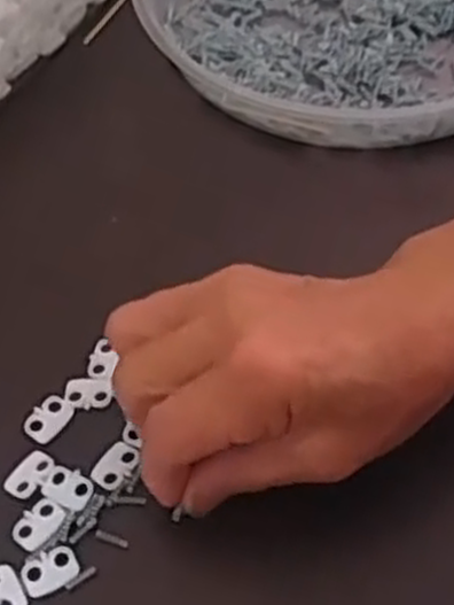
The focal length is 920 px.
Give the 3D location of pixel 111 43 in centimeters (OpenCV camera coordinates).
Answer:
(-6.2, -13.9, 49.4)

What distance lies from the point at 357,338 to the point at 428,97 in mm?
207

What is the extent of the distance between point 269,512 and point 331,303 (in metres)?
0.091

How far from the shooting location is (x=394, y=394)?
11.33 inches

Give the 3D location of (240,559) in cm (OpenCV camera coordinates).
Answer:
(0.5, 9.2, 33.3)

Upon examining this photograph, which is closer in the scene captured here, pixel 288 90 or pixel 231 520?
pixel 231 520

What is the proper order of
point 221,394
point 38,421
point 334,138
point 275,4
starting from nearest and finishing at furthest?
point 221,394 → point 38,421 → point 334,138 → point 275,4

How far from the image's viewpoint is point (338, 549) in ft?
1.101

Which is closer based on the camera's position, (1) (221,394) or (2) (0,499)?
(1) (221,394)

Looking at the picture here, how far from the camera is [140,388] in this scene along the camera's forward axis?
0.310m

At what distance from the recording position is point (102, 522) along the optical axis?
1.099ft

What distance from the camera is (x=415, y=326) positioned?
0.960ft

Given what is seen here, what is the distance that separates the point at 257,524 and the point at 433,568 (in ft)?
0.213

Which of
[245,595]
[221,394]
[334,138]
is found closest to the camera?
[221,394]

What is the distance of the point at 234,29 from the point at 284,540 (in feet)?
0.907

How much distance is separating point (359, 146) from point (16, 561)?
0.239 m

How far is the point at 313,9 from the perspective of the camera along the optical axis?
0.498m

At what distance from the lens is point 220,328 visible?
11.57 inches

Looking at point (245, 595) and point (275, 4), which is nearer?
point (245, 595)

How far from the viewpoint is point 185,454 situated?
293mm

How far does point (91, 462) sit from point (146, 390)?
0.184 feet

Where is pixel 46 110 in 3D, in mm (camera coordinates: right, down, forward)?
(-93, -99, 476)

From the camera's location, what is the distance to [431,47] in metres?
0.474
